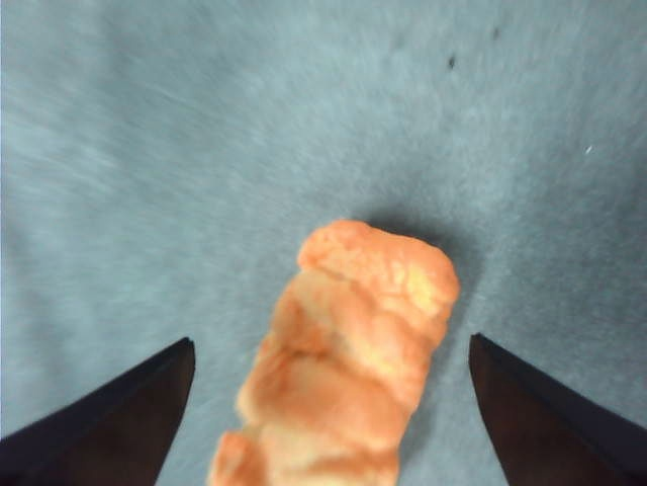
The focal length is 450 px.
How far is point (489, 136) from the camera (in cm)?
18.5
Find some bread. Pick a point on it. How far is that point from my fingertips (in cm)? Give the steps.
Where the fingertips would meet: at (335, 351), depth ≈ 12.3 cm
Bread: at (331, 392), depth ≈ 13.9 cm
Forward = object depth - fingertip depth = 13.9 - 12.3 = 1.6 cm
Right of the fingertips ≈ -0.1 cm
Down from the fingertips ≈ 1.6 cm
Distance = √(forward² + right² + down²) = √(1.6² + (-0.1)² + 1.6²) = 2.3 cm
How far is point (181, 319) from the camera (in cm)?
19.2
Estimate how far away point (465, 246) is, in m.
0.179
